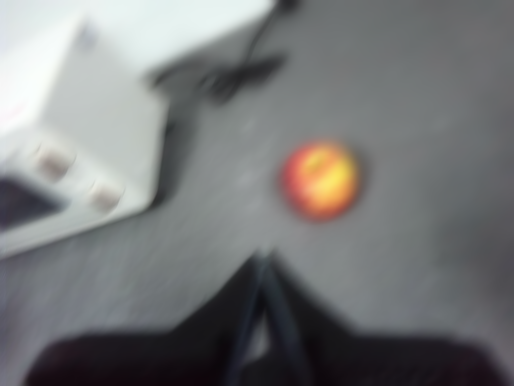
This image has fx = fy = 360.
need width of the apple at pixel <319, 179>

About 2.9 inches

